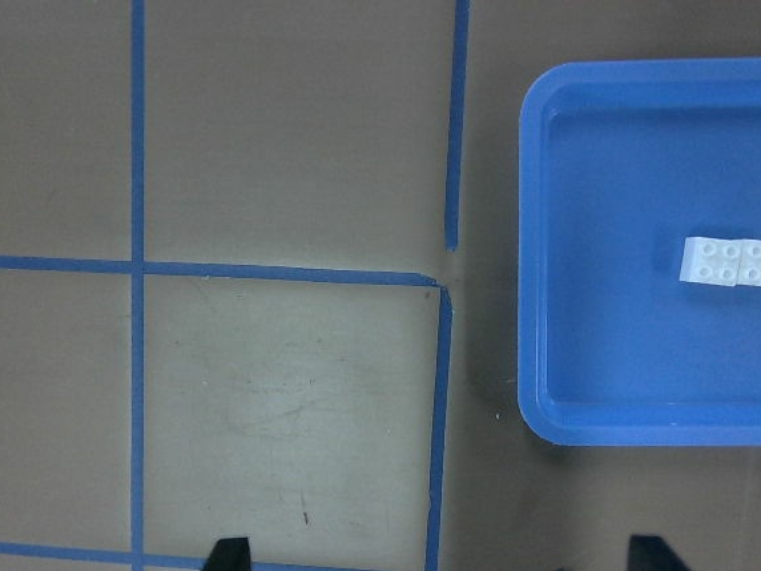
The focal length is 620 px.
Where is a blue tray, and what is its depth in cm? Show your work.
Pixel: (647, 156)
Edge pixels: (667, 61), (667, 445)
Span in pixels = 445 - 61 = 384 px
True span ≈ 26.4 cm
Depth = focal length · true span / span in pixels = 620 · 26.4 / 384 = 42.6 cm
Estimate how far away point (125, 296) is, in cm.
48.6
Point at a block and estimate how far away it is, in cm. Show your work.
Pixel: (712, 260)
Edge pixels: (708, 284), (713, 239)
Span in pixels = √((713 - 708)² + (284 - 239)²) = 45 px
True span ≈ 3.2 cm
Depth = focal length · true span / span in pixels = 620 · 3.2 / 45 = 44.1 cm
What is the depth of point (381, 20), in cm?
45.2
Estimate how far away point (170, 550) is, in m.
0.507
